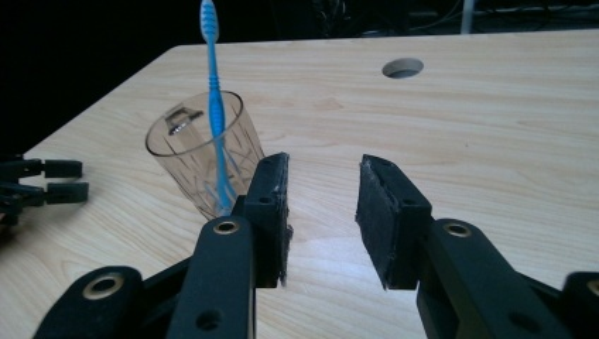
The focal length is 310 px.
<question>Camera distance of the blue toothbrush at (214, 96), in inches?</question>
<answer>Depth: 10 in.</answer>
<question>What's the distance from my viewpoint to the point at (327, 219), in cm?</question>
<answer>The point at (327, 219) sits about 26 cm away.</answer>
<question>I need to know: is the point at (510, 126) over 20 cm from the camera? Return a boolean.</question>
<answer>True</answer>
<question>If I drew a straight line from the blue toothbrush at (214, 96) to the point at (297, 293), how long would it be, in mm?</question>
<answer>I get 162 mm.</answer>
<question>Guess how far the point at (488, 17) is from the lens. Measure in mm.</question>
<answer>Depth: 1745 mm.</answer>
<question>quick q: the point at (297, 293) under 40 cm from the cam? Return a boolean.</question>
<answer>True</answer>
